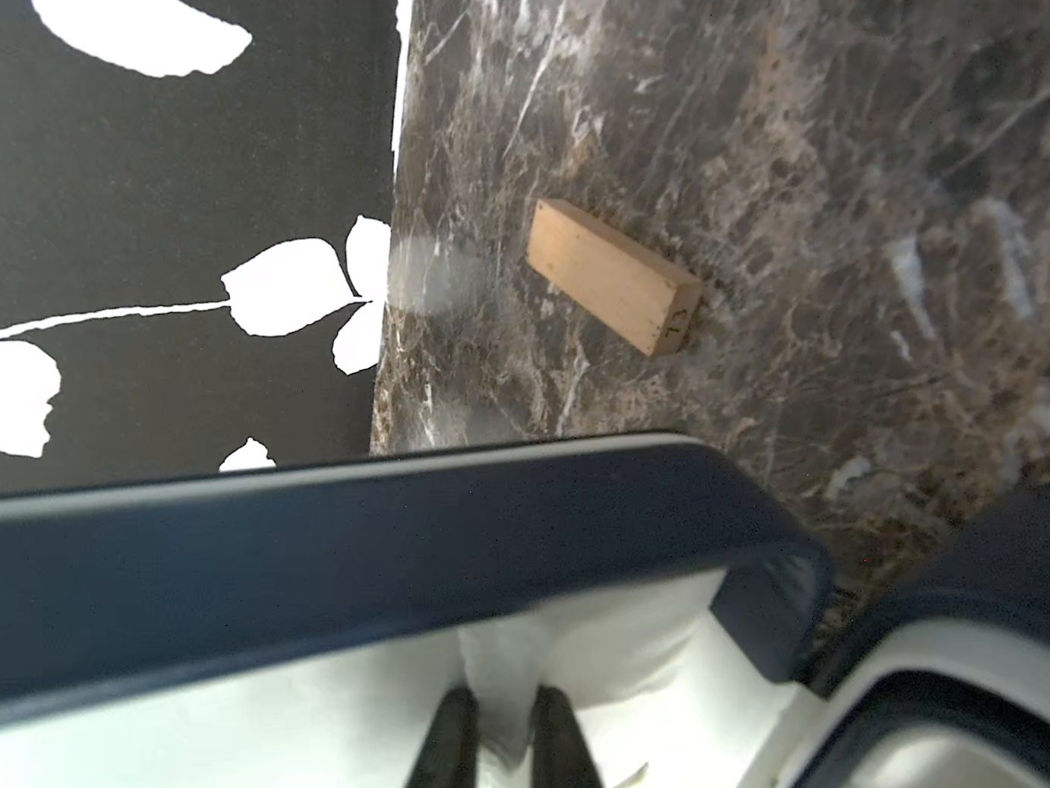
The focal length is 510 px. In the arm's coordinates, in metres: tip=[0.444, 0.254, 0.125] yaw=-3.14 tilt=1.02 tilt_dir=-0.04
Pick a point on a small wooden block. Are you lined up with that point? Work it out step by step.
Small wooden block: at (643, 294)
Spot straight below the gripper: (821, 521)
Gap right in the picture ≈ -0.062 m
Gap up in the picture ≈ 0.051 m
Picture right, in the arm's axes = (cos(yaw), sin(yaw)) = (cos(-3.14), sin(-3.14)) = (-1.000, -0.002)
Picture up, in the arm's axes = (-sin(yaw), cos(yaw)) = (0.002, -1.000)
Move = gap right · picture right + gap up · picture up = -0.062 · (-1.000, -0.002) + 0.051 · (0.002, -1.000) = (0.062, -0.051) m
Goal = tip + move = (0.444, 0.254) + (0.062, -0.051) = (0.506, 0.203) m
Distance to move = √(0.062² + (-0.051)²) = 0.080 m
Lined up (within 0.02 m)? 0.080 ≥ 0.02, so no
